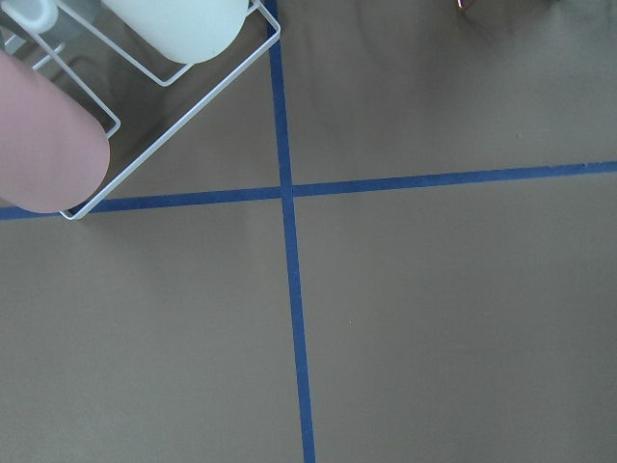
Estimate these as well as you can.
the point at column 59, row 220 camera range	36.2cm.
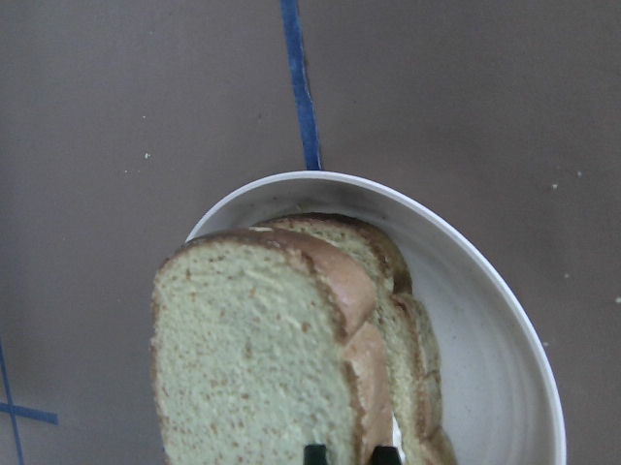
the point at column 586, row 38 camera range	15.5cm.
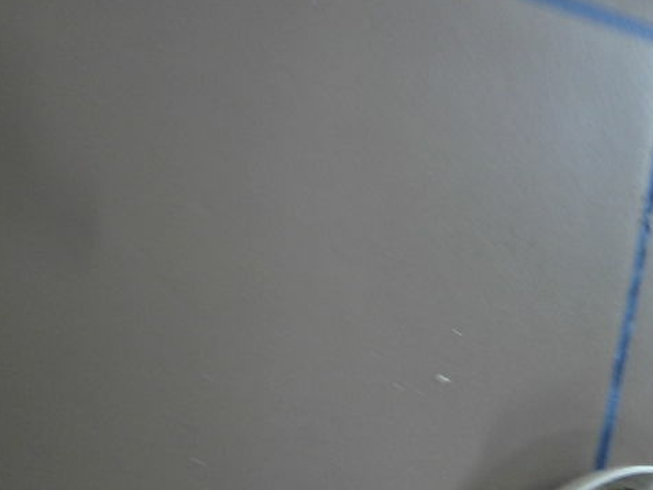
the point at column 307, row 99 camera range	29.7cm.
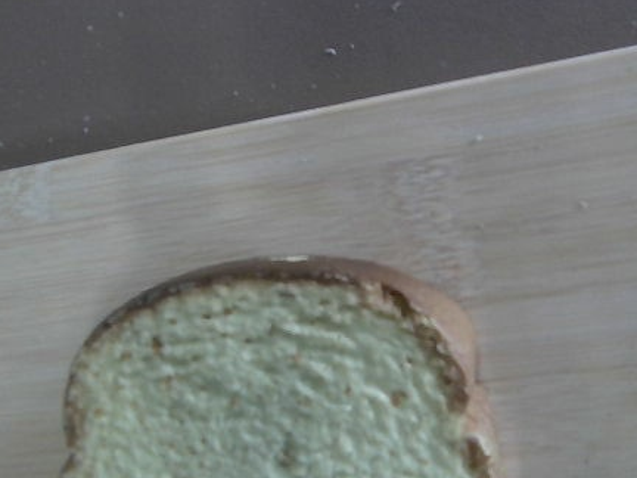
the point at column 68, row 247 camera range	19.8cm.
